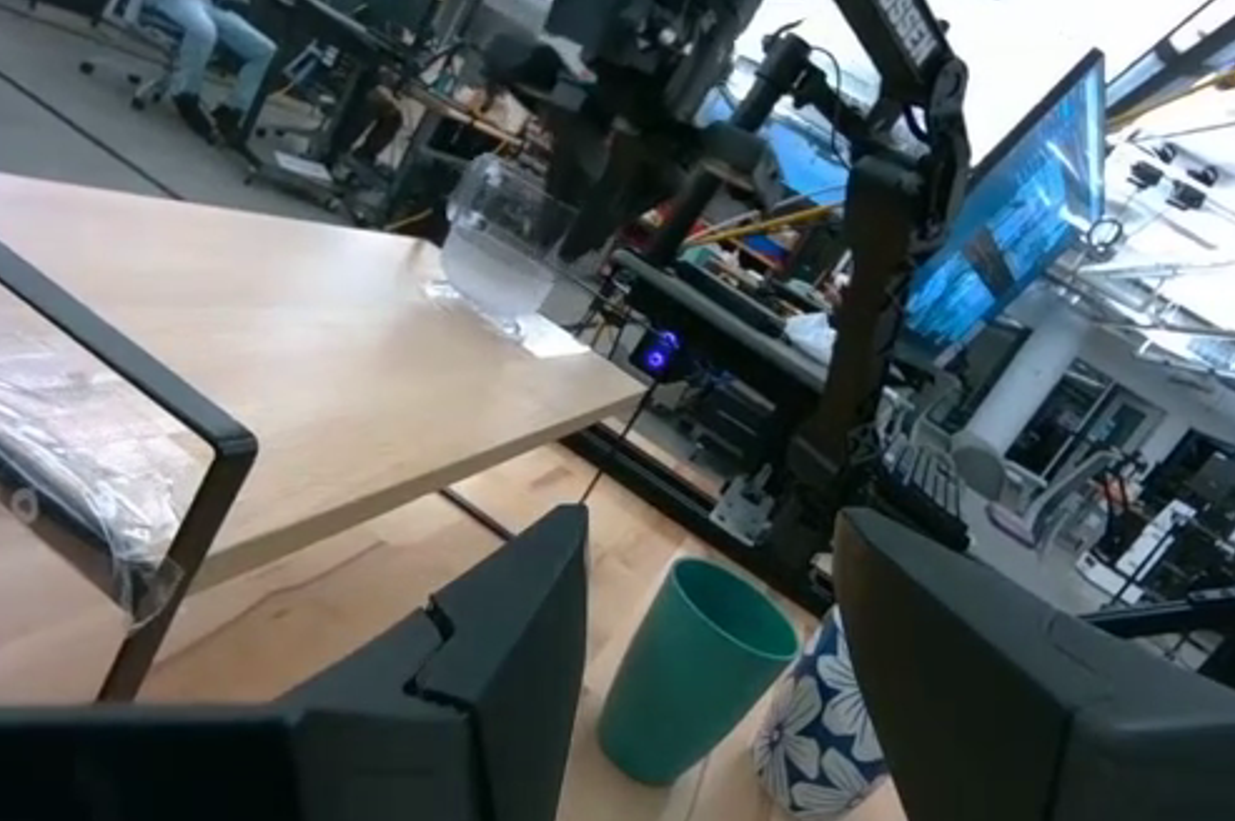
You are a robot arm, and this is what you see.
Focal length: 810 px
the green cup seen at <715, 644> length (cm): 12
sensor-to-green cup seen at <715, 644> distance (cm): 40
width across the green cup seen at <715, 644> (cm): 7
